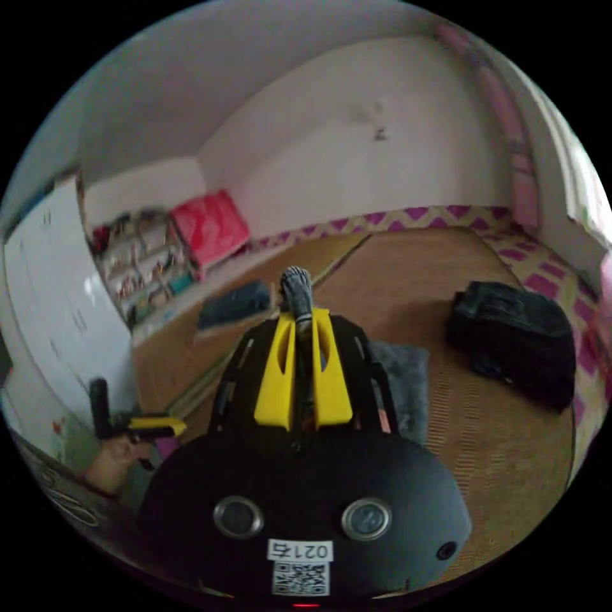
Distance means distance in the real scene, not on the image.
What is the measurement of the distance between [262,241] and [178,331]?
2363 millimetres

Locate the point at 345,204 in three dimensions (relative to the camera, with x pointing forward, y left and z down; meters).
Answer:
(1.939, -0.441, -1.290)

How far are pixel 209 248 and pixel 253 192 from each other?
3.919 ft

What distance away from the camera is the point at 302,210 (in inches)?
90.10

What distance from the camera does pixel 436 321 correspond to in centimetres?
51.1

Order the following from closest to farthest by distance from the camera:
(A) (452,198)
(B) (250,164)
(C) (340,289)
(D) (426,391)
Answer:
1. (D) (426,391)
2. (C) (340,289)
3. (A) (452,198)
4. (B) (250,164)

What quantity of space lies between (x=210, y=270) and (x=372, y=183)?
8.986 ft

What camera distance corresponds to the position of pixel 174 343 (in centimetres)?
96.3

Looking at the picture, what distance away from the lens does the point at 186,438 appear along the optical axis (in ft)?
1.273

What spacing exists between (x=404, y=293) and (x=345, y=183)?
1779 millimetres

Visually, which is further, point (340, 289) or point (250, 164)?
point (250, 164)

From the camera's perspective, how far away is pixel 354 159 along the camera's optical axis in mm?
1555

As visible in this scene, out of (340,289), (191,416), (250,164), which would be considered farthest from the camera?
(250,164)

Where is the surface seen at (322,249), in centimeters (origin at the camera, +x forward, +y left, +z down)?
(170.6, -13.9, -60.4)

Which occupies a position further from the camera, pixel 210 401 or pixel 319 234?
pixel 319 234

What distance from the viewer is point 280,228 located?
8.702 ft

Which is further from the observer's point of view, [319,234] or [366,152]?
[319,234]

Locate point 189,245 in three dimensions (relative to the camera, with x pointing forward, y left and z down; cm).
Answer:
(249.4, 196.3, -109.1)

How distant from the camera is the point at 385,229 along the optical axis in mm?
1844

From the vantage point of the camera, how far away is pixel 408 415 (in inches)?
11.62

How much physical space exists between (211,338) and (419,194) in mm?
2206

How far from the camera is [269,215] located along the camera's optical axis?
2.626 m

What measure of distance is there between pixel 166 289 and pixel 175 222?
3.796 ft
